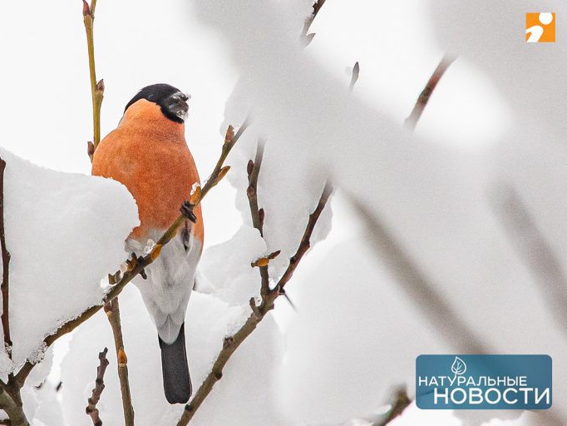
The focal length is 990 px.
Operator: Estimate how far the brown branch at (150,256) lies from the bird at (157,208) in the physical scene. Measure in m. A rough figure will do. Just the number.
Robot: 0.08
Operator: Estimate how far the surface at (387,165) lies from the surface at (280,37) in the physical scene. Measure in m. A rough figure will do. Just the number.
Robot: 0.05
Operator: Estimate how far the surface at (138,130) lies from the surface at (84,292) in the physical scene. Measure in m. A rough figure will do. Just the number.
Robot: 0.15
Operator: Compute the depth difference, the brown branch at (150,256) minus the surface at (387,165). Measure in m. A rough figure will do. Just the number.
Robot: 0.14
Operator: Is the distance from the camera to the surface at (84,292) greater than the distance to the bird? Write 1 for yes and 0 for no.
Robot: 0
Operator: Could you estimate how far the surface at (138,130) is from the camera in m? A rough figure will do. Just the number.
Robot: 0.52
